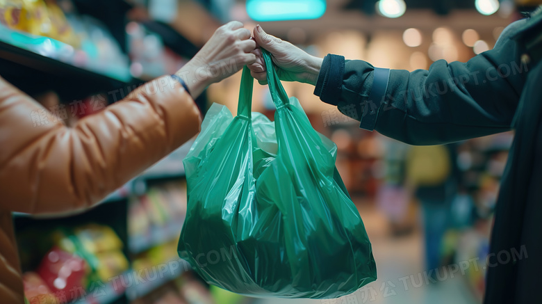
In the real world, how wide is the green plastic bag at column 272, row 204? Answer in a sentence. The physical width of the green plastic bag at column 272, row 204 comes out to 300mm.
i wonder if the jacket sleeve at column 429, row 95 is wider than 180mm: No.
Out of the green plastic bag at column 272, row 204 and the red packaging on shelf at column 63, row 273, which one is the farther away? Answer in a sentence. Of the green plastic bag at column 272, row 204 and the red packaging on shelf at column 63, row 273, the camera is farther from the red packaging on shelf.
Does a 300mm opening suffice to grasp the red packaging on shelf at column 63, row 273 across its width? Yes.
